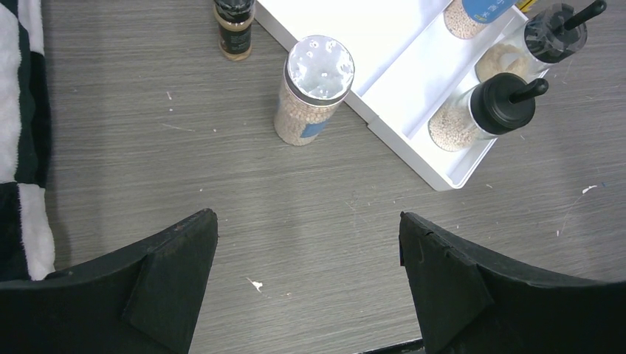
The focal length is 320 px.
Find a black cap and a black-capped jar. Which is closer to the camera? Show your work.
Black cap: pixel (503, 96), depth: about 32.3 cm
Black-capped jar: pixel (233, 44), depth: about 36.0 cm
Comparison: 32.3 < 36.0
Closer: black cap
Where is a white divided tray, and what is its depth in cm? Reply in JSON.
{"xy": [413, 60], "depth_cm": 44.1}
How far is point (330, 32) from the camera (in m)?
0.42
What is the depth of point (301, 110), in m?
0.28
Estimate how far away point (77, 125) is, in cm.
35.3
